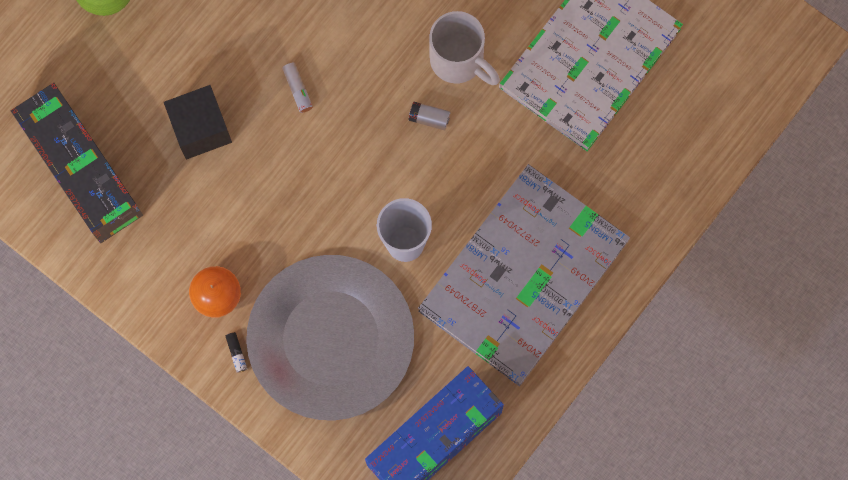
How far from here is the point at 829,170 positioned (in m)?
3.368

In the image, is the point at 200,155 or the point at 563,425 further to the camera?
the point at 563,425

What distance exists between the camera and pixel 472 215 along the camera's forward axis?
2555 mm

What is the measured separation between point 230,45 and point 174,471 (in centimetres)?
93.3

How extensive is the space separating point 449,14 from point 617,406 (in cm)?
99.1

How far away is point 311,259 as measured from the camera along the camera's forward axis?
2.529 metres

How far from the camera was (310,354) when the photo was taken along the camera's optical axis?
2.514m

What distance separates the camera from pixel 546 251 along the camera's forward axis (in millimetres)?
2519

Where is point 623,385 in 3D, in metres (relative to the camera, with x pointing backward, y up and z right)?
(-3.293, -0.243, 0.333)

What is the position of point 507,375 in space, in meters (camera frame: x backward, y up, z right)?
(-2.509, -0.172, 0.106)

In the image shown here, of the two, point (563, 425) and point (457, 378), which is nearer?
point (457, 378)

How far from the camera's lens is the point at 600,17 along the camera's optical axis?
2.589 m

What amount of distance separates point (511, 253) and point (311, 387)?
0.306 meters

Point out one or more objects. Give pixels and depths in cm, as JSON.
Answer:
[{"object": "cup", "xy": [404, 228], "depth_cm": 254.8}, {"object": "plate", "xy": [330, 337], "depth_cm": 251.9}]

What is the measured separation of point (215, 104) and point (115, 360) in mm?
905

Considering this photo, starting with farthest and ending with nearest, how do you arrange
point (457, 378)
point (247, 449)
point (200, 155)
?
point (247, 449)
point (200, 155)
point (457, 378)

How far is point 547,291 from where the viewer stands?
2.508m

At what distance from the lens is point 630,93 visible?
8.490 feet
